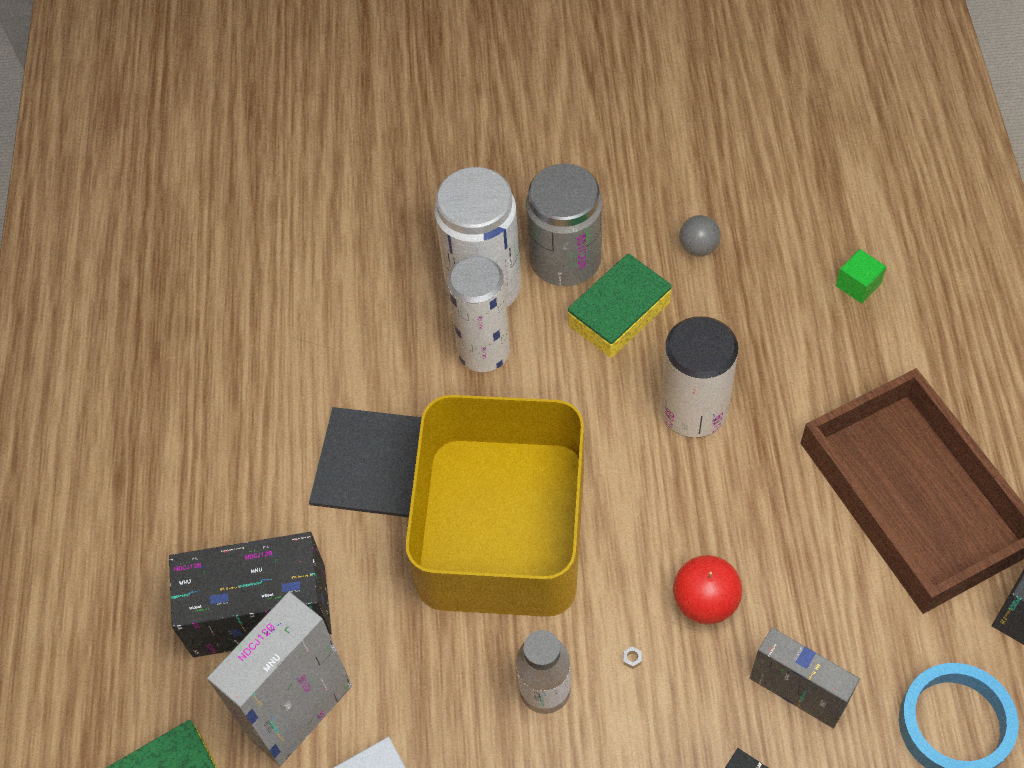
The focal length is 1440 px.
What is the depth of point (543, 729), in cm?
125.8
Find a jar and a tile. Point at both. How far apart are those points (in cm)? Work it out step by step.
Jar: at (564, 224), depth ≈ 139.7 cm
Tile: at (367, 462), depth ≈ 139.2 cm
Offset in the image plane ≈ 29.9 cm
Depth offset = 139.7 − 139.2 = 0.5 cm
Distance = √(offset in the image plane² + depth offset²) = √(29.9² + 0.5²) = 29.9 cm
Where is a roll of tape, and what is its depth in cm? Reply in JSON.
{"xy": [974, 682], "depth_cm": 124.7}
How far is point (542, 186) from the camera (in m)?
1.41
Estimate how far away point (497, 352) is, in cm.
141.5
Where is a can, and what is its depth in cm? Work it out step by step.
Location: (479, 313)
Edges: (452, 316), (506, 311)
Size in pixels = √((506 − 452)² + (316 − 311)²) = 54 px
True size ≈ 5.1 cm
Distance = focal length × true size / size in pixels = 1440 × 5.1 / 54 = 136.0 cm
